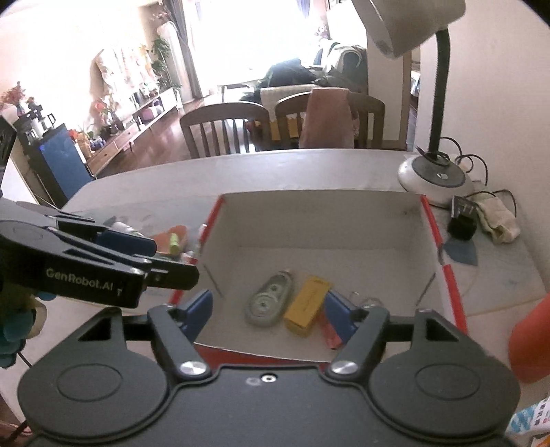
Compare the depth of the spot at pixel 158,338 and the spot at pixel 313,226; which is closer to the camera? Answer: spot at pixel 158,338
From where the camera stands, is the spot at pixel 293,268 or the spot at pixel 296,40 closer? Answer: spot at pixel 293,268
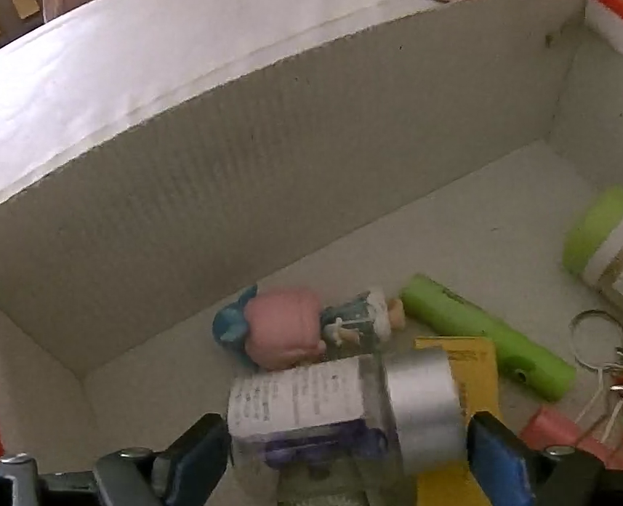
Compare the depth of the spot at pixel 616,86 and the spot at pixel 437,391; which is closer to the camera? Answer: spot at pixel 437,391
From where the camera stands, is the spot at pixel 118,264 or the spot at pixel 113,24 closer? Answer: spot at pixel 118,264
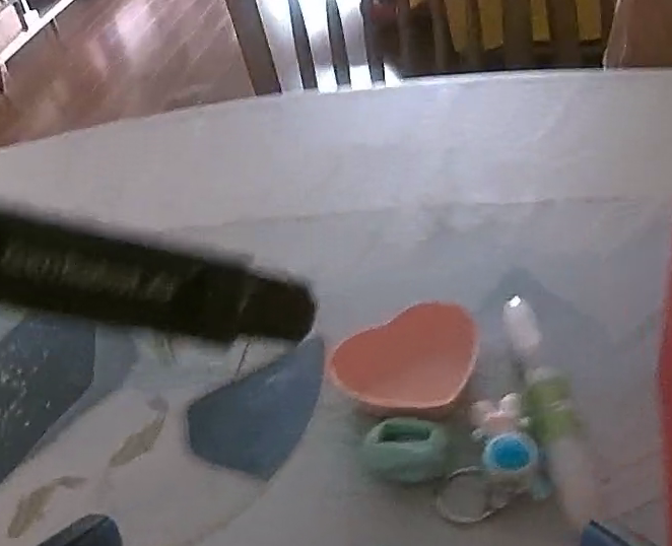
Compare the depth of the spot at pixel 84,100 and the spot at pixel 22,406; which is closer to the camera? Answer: spot at pixel 22,406
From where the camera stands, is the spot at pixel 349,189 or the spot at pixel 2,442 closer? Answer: spot at pixel 2,442
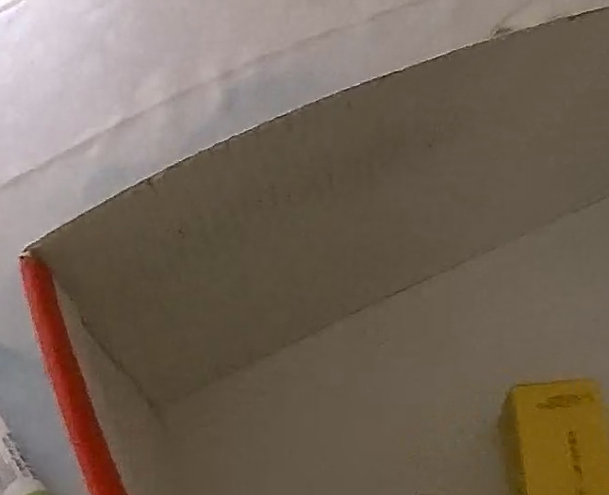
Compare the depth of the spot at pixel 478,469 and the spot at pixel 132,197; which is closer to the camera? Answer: spot at pixel 132,197
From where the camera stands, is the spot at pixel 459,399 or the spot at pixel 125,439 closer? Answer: spot at pixel 125,439
